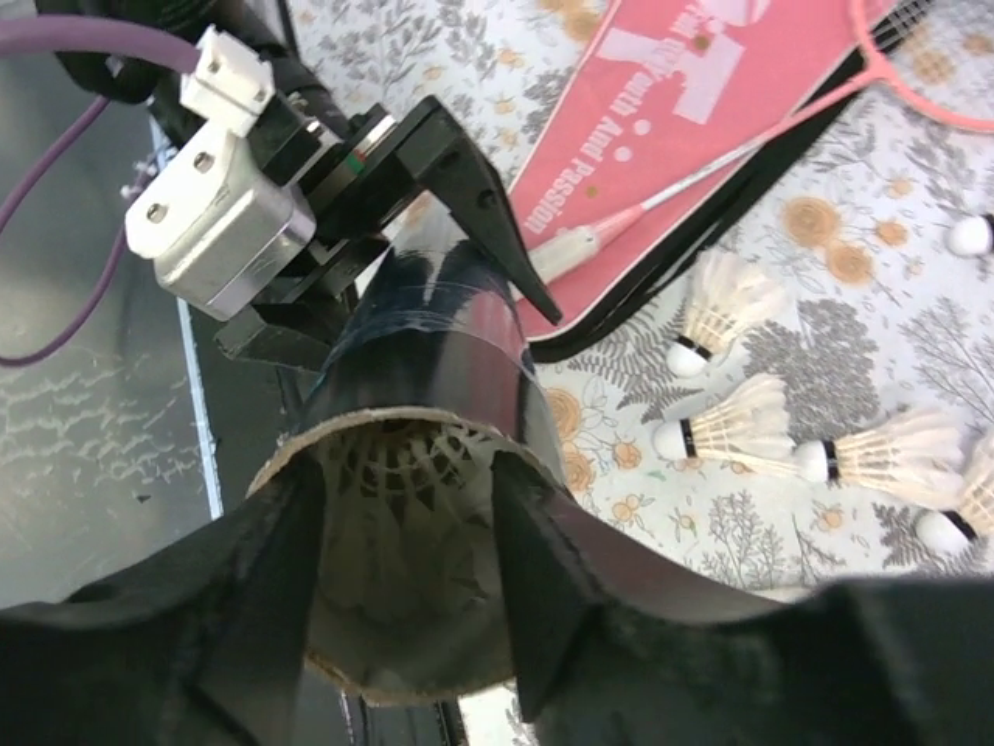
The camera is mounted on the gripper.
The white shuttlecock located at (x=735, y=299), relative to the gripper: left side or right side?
right
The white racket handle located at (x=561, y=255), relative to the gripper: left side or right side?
right
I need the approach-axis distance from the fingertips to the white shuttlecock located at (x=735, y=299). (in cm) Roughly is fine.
23 cm
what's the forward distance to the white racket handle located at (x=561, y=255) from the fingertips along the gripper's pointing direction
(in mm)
281 mm
